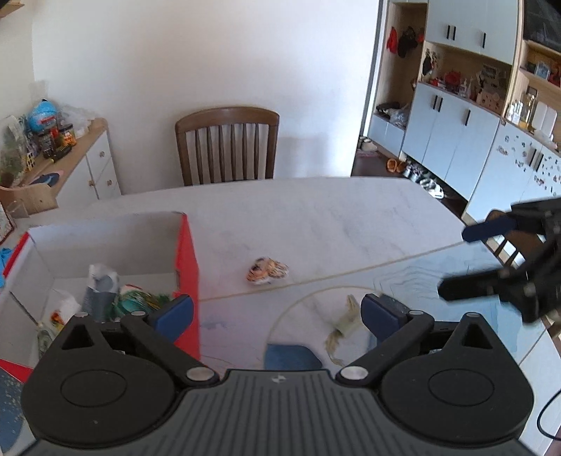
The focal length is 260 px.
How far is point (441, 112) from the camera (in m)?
1.880
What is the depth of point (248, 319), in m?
0.332
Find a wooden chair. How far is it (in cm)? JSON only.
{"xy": [228, 144], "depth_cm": 113.9}
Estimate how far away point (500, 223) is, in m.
0.175
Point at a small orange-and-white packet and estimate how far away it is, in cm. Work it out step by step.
Location: (267, 272)
Edge pixels: (246, 276), (283, 263)
Size in the image = sqrt((283 - 246)**2 + (276 - 263)**2) = 39 px
True size ~ 5.6 cm
Depth = focal length * true size / size in the image = 260 * 5.6 / 39 = 37.3 cm
